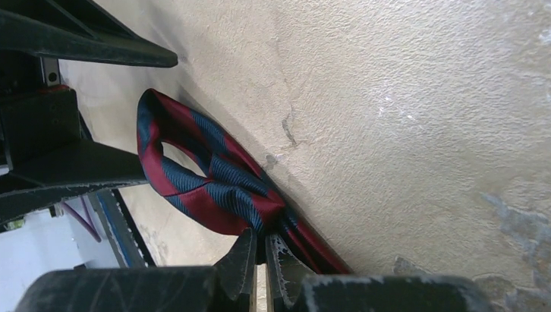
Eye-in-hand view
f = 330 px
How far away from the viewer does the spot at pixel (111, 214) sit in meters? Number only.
0.434
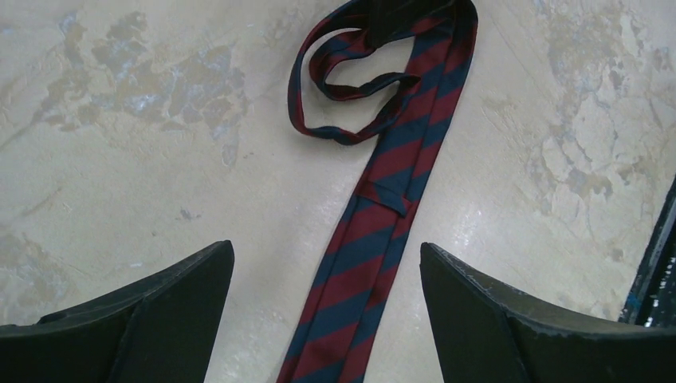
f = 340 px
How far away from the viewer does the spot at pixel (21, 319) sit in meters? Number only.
0.255
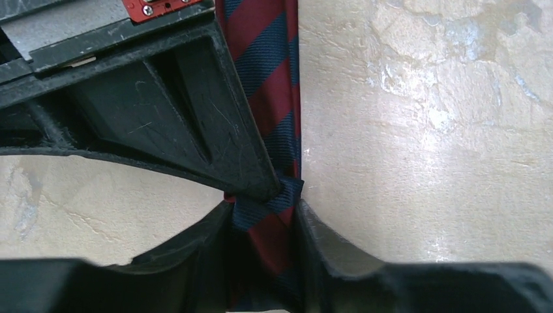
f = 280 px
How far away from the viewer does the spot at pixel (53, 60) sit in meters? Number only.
0.074
